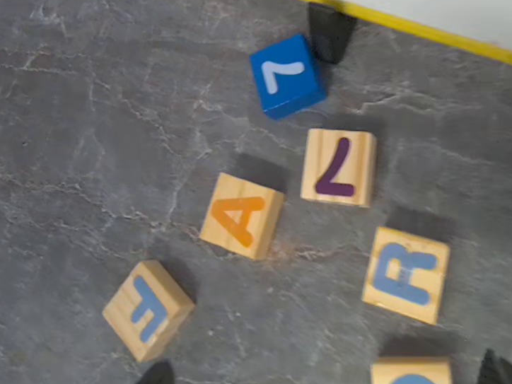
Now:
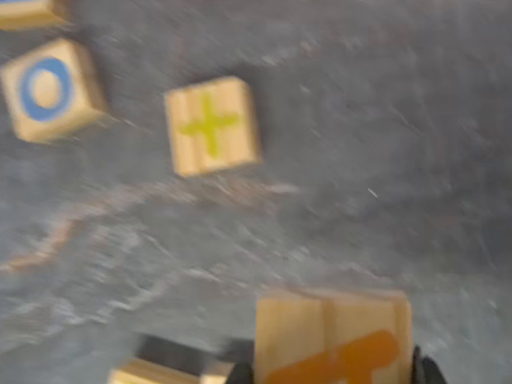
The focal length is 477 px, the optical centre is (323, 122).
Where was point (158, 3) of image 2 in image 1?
out of view
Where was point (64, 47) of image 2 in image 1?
[445, 374]
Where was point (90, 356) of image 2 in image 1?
out of view
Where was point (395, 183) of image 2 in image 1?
out of view
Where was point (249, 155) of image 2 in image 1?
out of view
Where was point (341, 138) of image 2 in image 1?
out of view
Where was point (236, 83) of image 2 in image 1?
out of view
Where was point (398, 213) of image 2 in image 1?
out of view
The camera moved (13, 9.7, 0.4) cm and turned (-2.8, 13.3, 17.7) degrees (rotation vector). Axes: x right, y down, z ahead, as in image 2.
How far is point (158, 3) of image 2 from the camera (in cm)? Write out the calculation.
In image 1: out of view, so can't triangulate
Depth by eye ≈ 20.4 cm
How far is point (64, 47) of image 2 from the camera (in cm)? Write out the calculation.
In image 1: (445, 374)
Lens distortion: small, but non-square pixels can throw off triangulation
Depth by eye ≈ 19.2 cm
